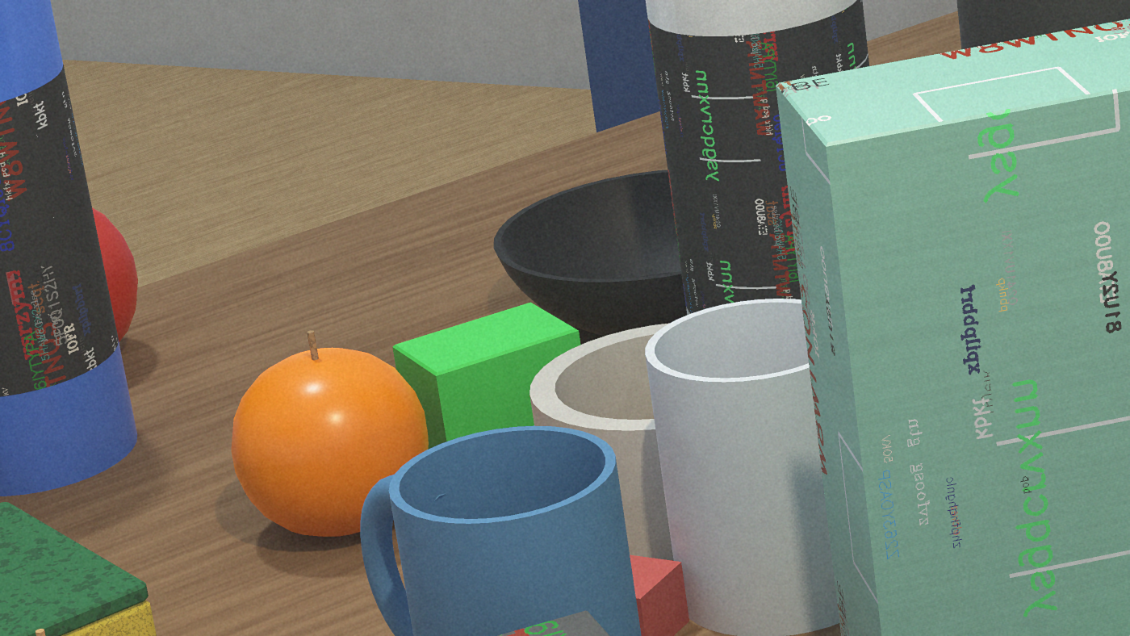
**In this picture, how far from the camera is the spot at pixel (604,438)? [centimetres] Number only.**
109.1

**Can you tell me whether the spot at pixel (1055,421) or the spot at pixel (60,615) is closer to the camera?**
spot at pixel (1055,421)

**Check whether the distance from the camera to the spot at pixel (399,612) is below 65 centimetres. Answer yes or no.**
no

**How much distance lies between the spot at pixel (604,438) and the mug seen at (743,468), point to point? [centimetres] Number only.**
8.4

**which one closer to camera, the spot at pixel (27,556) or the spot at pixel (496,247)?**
spot at pixel (27,556)

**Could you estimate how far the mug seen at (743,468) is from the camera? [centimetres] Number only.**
101.9

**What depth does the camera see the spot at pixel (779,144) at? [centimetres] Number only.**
114.6

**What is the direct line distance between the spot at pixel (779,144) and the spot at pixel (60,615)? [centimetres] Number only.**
30.1

